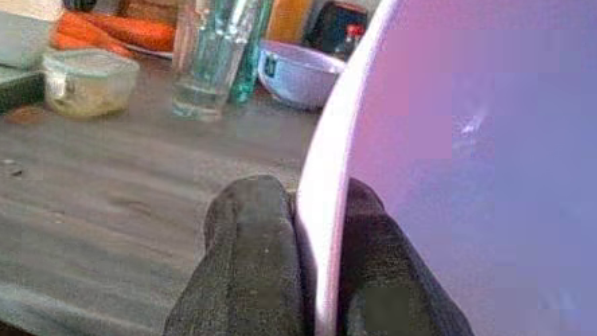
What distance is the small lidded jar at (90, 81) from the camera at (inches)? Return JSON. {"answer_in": 17.9}
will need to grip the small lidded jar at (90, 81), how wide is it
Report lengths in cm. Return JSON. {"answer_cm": 7.9}
